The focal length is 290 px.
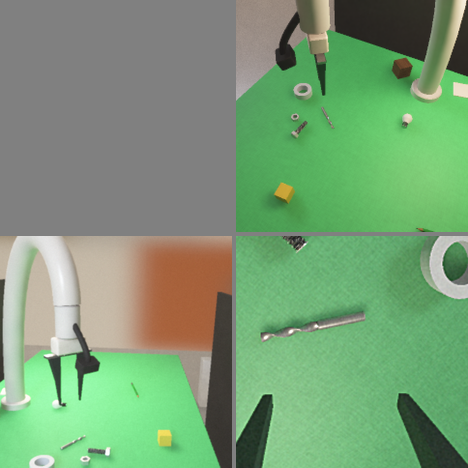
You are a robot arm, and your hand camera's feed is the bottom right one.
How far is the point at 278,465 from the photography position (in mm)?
266

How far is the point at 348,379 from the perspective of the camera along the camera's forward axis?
0.237m

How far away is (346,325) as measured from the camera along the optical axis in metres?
0.219

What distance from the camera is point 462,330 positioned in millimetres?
233

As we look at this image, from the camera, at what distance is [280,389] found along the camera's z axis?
0.233 metres
